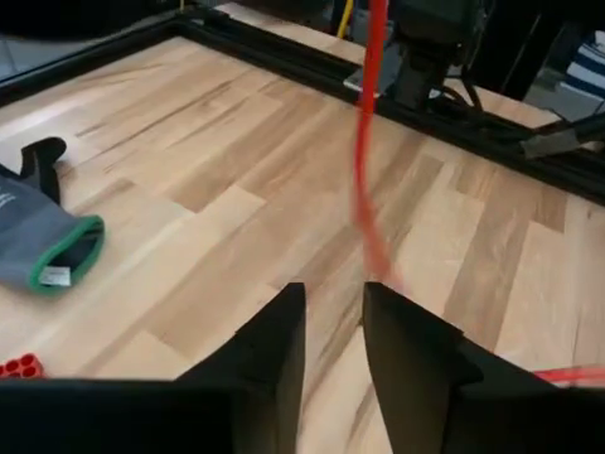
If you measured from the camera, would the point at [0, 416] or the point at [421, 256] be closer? the point at [0, 416]
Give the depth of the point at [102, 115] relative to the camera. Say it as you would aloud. forty-five centimetres
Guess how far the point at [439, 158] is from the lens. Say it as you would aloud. forty-eight centimetres
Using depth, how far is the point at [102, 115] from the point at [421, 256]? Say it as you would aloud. thirty-seven centimetres
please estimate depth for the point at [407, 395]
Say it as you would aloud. seven centimetres
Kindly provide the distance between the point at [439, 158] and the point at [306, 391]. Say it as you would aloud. thirty-two centimetres
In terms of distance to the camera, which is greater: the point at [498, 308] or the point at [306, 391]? the point at [498, 308]
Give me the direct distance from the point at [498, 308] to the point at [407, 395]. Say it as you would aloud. thirty centimetres
